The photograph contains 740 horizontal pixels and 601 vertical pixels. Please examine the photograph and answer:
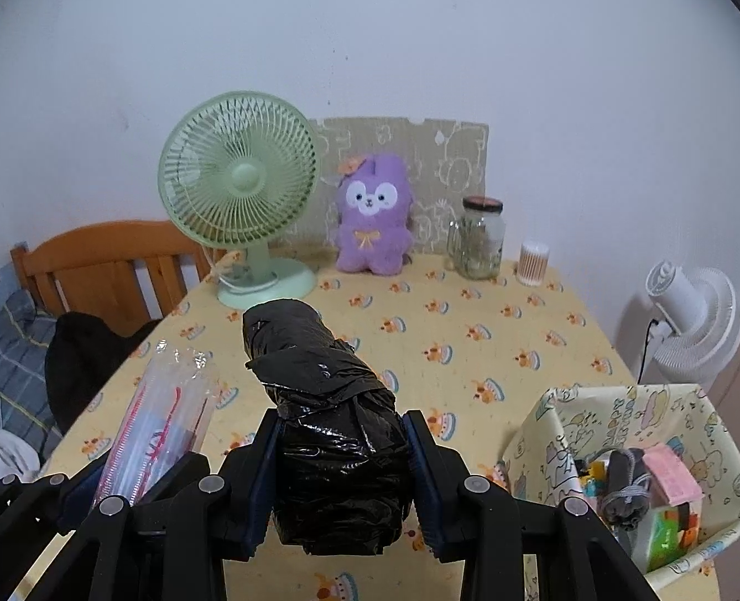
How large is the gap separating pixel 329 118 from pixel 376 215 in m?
0.22

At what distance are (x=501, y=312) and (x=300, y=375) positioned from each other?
454mm

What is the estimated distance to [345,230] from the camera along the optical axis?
0.60 metres

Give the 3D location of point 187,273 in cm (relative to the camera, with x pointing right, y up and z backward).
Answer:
(-44.6, 7.5, -75.4)

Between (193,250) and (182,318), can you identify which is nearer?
(182,318)

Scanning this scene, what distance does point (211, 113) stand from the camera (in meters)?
0.34

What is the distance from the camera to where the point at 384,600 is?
0.16 meters

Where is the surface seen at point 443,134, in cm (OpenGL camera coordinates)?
(14.4, 31.8, -58.8)

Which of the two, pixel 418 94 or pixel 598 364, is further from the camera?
pixel 418 94

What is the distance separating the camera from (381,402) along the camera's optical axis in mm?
105

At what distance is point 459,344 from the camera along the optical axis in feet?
1.40

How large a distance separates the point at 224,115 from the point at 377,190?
300mm

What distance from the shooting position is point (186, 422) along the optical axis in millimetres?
112

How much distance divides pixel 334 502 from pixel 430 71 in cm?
67.2

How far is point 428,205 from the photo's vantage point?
65.7cm

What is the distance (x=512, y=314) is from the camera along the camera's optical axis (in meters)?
0.49

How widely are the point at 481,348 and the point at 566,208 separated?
430 millimetres

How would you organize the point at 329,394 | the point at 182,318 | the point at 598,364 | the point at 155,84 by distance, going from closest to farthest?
the point at 329,394 → the point at 598,364 → the point at 182,318 → the point at 155,84

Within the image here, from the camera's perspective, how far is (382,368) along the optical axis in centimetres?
38.7

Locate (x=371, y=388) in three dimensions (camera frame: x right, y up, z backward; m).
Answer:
(0.001, -0.028, -0.105)

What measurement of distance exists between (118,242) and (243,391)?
2.183 feet

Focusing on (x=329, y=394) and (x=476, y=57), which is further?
(x=476, y=57)

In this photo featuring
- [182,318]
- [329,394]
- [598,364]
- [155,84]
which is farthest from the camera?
[155,84]
